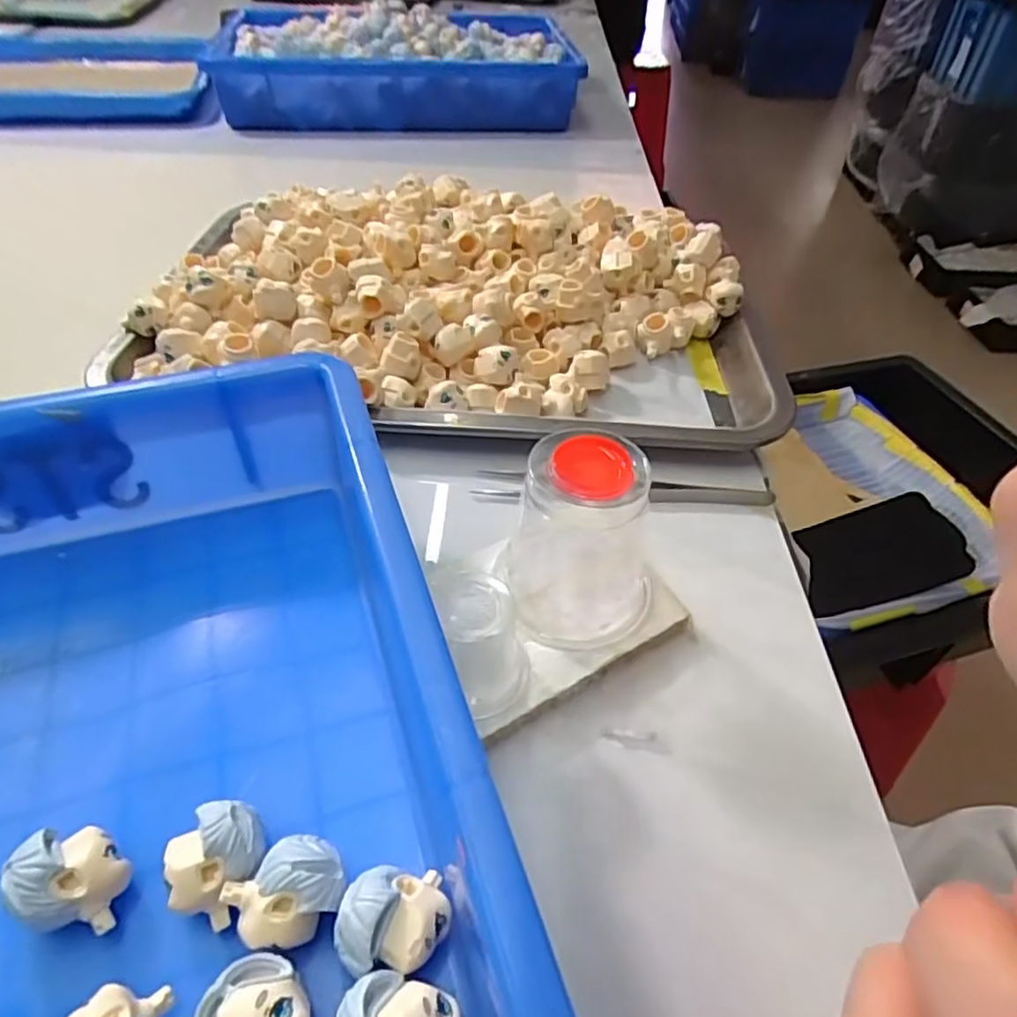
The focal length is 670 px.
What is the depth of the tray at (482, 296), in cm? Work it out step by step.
Edge pixels: (107, 344), (795, 410)
Actual size: about 39.1 cm
Size in pixels = sqrt((795 - 107)^2 + (410 - 344)^2) = 691 px
Distance = focal length * actual size / size in pixels = 670 * 39.1 / 691 = 37.9 cm
